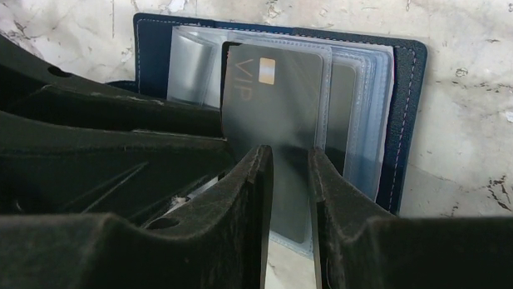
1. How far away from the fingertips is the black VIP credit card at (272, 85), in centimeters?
~3.1 cm
